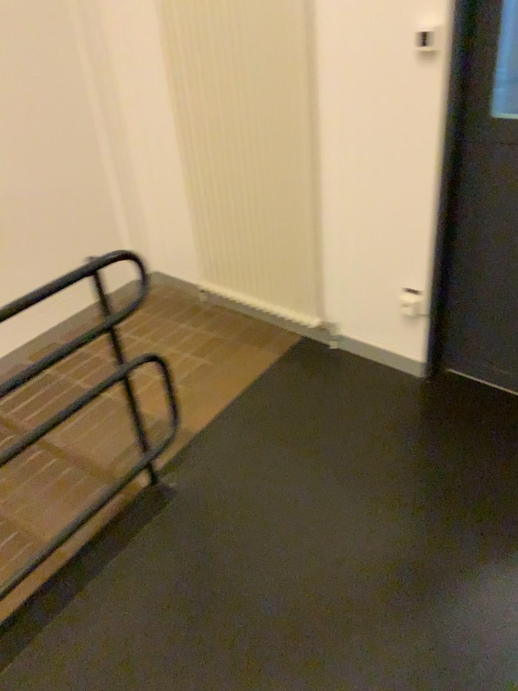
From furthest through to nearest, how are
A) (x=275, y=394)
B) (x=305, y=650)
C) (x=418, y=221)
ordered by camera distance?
(x=275, y=394)
(x=418, y=221)
(x=305, y=650)

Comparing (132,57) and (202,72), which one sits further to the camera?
(132,57)

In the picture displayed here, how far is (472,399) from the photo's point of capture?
7.57 ft

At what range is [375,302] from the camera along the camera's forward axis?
2430mm

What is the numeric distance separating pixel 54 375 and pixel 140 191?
1.13 meters

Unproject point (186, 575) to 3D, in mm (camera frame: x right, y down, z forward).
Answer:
(-218, 720, 1734)

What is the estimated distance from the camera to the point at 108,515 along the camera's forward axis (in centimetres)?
213

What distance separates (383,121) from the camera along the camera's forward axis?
202cm

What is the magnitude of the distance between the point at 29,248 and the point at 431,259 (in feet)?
6.14

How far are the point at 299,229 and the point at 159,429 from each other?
102 centimetres

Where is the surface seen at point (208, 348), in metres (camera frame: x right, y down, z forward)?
(-0.25, 0.05, 2.80)

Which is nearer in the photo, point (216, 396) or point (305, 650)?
point (305, 650)

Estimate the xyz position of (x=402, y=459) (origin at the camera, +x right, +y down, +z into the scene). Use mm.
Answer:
(519, 435, 2053)

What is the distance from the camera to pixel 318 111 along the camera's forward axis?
216 cm

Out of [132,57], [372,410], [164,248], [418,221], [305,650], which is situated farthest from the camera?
[164,248]

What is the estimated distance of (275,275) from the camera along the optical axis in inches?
104

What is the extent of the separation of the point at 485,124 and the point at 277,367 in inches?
50.9

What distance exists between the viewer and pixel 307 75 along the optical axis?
2.12 metres

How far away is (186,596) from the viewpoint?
167 cm

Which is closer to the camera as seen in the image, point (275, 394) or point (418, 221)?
point (418, 221)

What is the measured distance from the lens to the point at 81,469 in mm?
2340

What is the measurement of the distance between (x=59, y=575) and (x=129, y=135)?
2139mm

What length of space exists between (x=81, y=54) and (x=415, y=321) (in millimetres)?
2013
